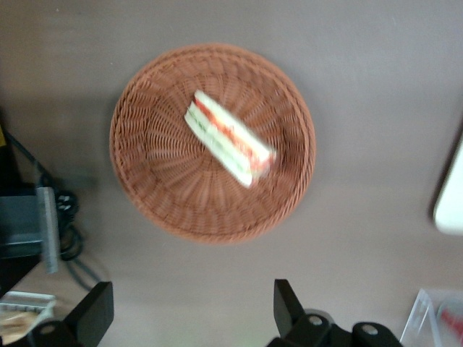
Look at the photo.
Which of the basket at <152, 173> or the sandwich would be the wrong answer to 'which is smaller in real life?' The basket
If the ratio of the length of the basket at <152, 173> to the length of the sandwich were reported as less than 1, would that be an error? Yes
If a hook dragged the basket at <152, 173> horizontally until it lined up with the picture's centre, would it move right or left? Right
